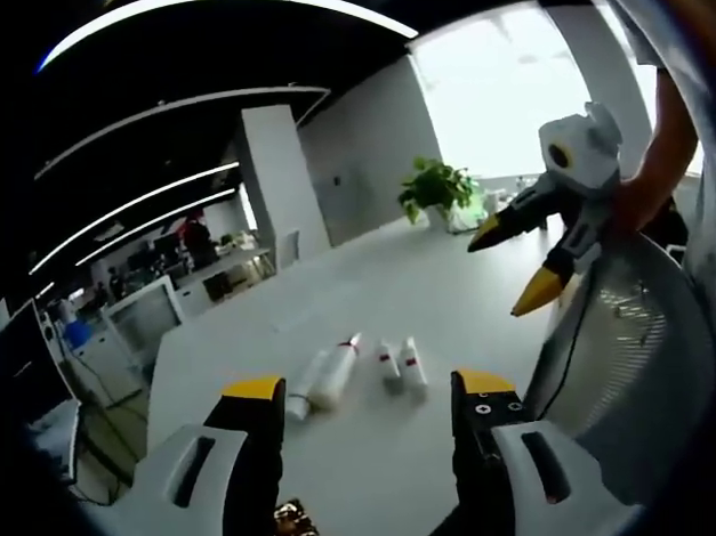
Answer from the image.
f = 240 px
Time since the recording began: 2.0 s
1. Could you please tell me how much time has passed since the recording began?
2.0 s have passed since the recording began.
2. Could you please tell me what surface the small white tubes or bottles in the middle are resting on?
On the white table.
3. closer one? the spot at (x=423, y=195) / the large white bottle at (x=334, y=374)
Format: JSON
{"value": "large white bottle at (x=334, y=374)"}
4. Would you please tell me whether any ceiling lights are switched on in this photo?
Yes, several long strip lights are lit on the ceiling.
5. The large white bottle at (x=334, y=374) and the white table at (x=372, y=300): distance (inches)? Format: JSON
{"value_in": 12.0}
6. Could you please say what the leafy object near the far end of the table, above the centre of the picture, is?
It is a green potted plant.
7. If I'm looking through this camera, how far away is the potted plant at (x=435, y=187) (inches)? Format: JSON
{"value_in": 40.5}
